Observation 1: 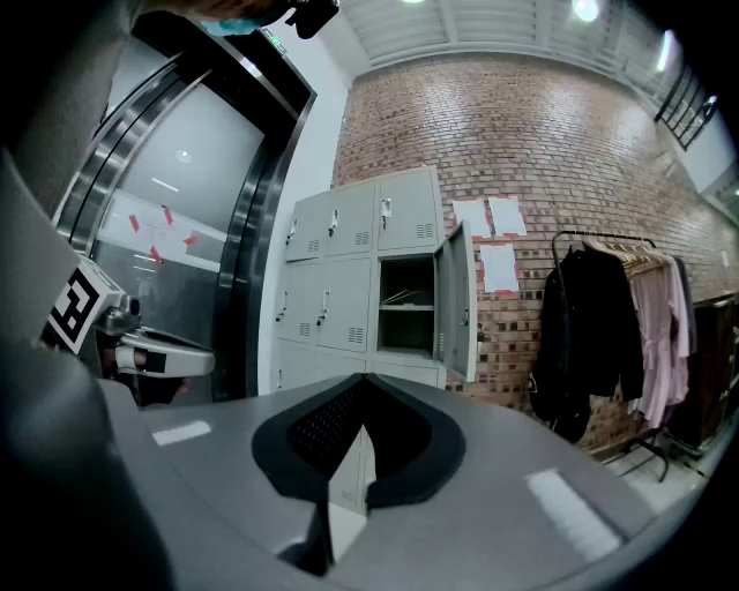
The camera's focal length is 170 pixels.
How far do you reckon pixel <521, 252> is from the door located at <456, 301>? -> Straight line: 82.0 cm.
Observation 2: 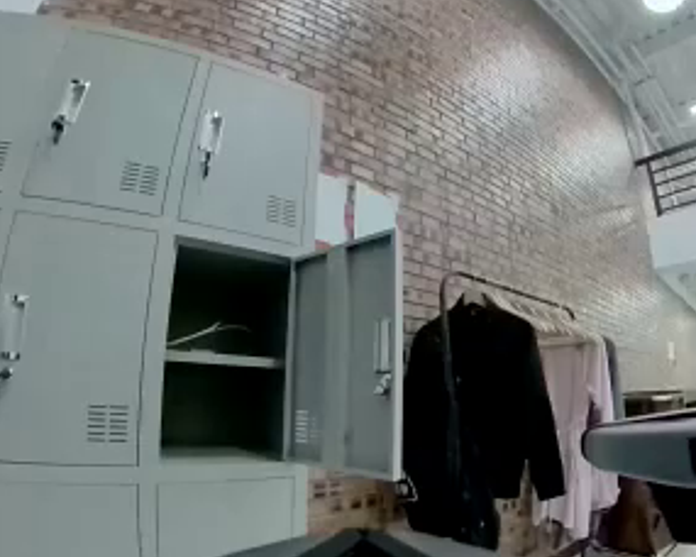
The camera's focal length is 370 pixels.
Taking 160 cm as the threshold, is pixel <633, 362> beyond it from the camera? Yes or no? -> Yes
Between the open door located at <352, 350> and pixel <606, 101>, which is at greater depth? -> Pixel <606, 101> is the farther one.
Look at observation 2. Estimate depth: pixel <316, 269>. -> Roughly 74.5 cm from the viewpoint.
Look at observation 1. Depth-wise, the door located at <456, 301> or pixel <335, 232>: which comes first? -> The door located at <456, 301> is closer to the camera.
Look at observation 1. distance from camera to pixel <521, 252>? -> About 85.1 cm.
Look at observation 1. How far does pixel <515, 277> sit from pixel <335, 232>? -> Just about 106.8 cm.
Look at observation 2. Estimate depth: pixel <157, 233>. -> Somewhere near 64.9 cm.
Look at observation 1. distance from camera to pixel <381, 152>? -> I'd say 143.2 cm.
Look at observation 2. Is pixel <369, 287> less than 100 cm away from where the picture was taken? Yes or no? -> Yes
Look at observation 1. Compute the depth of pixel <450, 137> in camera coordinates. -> About 116.9 cm.
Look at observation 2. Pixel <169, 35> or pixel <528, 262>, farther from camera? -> My answer is pixel <528, 262>.
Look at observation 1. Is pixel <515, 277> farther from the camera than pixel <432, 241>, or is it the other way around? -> Pixel <515, 277> is further away.
